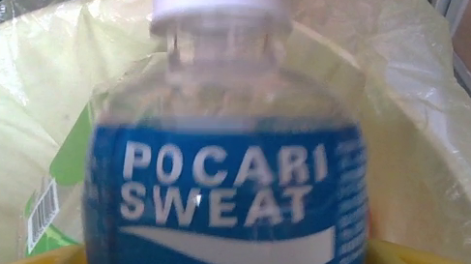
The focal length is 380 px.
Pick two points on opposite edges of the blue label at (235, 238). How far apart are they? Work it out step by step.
True size ≈ 5.6 cm
Edges: (84, 238), (365, 238)
Size in the image = 365 - 84 = 281 px
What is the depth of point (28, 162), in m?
0.23
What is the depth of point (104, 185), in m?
0.07
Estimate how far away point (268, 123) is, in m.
0.07
